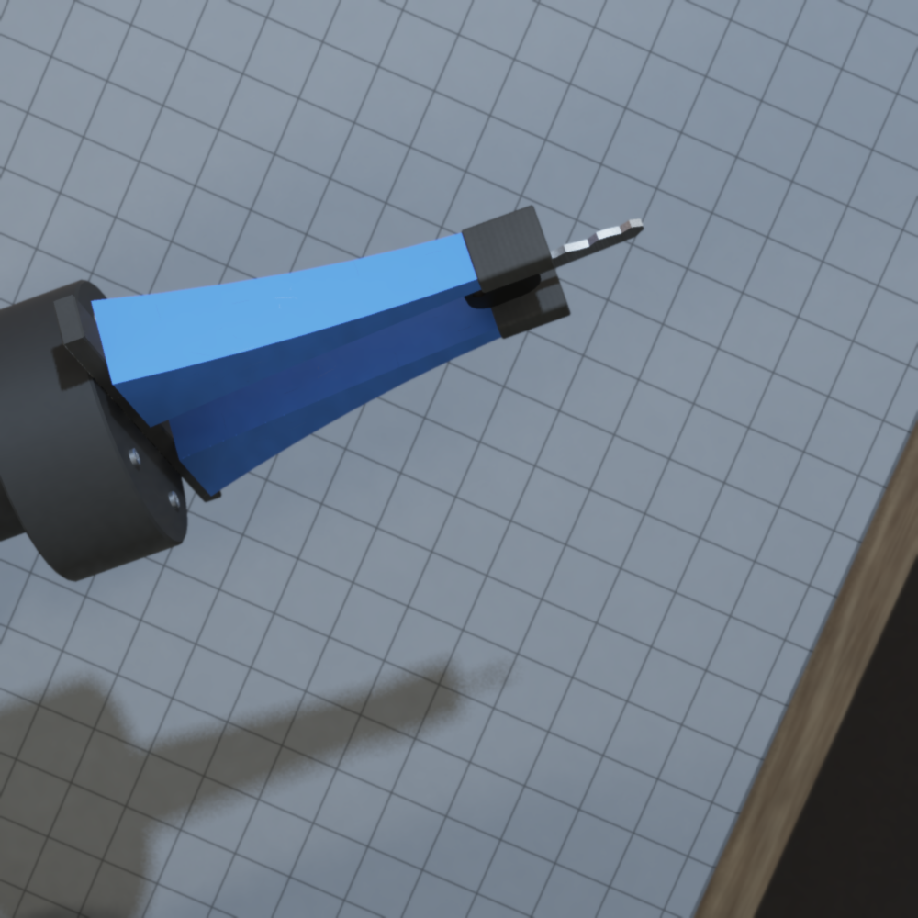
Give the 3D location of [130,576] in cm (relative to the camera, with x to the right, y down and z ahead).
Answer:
(-13.5, 4.8, 87.5)

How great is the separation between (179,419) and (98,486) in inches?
2.02

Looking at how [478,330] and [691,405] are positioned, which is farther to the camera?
[691,405]

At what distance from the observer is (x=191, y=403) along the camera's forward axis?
575mm

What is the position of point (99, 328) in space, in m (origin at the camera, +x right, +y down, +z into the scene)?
(-0.094, -0.034, 0.557)

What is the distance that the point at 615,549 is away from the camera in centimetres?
87.3

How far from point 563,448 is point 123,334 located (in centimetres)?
34.1

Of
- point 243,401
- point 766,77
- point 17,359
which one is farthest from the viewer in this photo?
point 766,77

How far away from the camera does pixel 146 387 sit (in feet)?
1.83

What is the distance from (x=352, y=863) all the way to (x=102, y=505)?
1.172 ft

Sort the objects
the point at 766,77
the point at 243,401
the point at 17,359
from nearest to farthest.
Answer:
1. the point at 17,359
2. the point at 243,401
3. the point at 766,77

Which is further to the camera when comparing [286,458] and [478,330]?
[286,458]

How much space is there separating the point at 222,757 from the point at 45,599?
98 millimetres

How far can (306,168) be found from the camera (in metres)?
0.86

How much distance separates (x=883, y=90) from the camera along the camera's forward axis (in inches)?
33.92

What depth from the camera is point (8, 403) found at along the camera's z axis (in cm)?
55.9

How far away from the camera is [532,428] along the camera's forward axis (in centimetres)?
87.0

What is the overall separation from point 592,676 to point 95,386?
14.51 inches

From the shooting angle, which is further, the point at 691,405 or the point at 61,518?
the point at 691,405

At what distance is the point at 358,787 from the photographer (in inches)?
34.64

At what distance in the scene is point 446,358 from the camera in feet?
1.98

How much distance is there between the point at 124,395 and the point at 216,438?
0.162 ft

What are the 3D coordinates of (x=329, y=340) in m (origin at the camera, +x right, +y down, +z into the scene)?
(-0.035, -0.032, 0.571)
